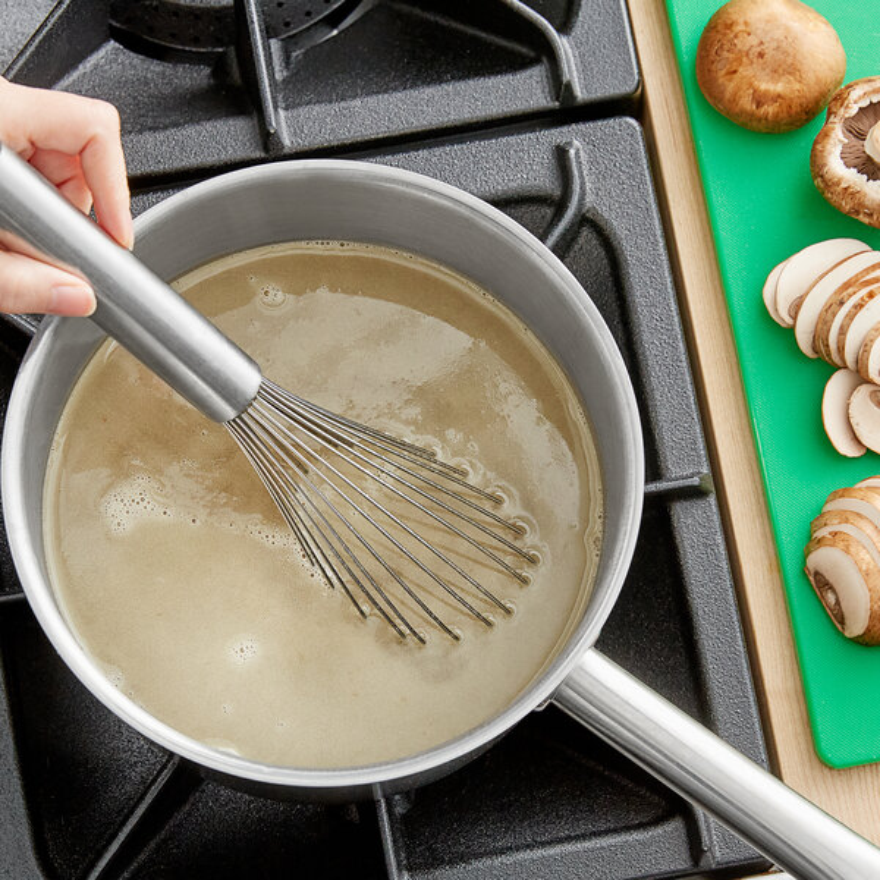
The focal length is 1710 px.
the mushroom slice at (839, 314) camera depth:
24.4 inches.
